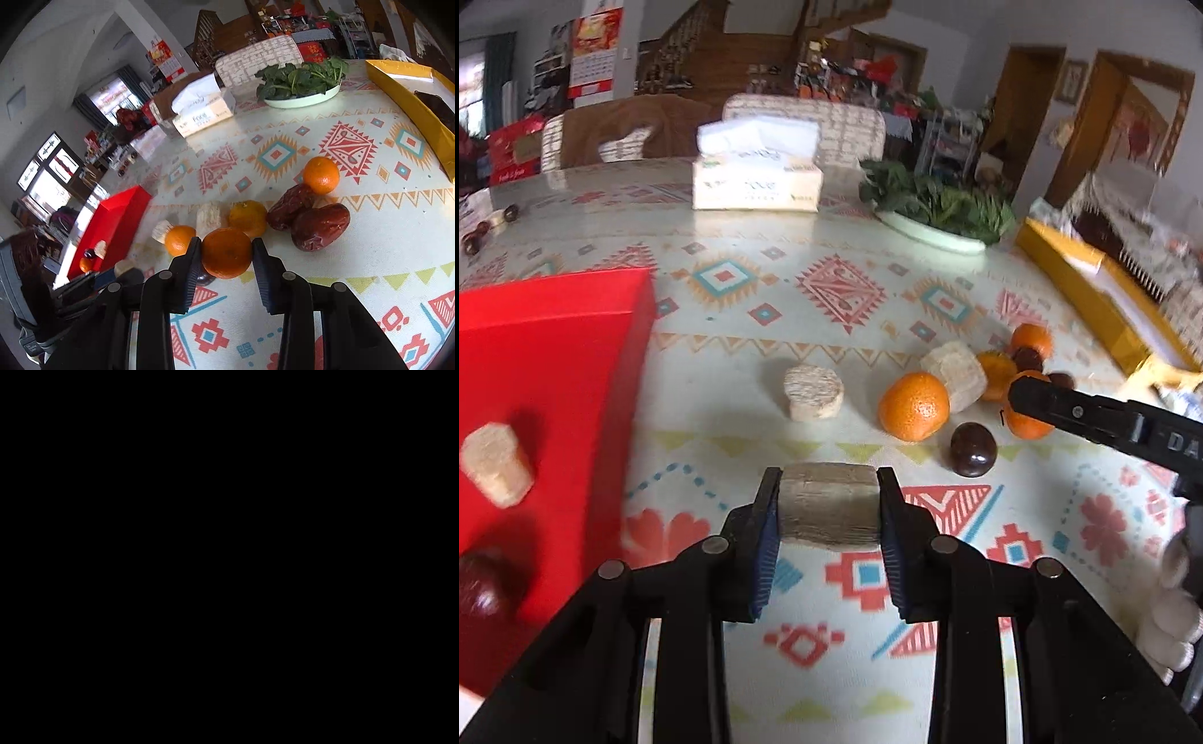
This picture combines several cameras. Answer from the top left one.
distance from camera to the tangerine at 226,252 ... 106 mm
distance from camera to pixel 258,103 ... 340 mm
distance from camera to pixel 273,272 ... 80 mm
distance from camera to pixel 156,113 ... 942 mm
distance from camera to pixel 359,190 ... 123 mm
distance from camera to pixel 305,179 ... 138 mm
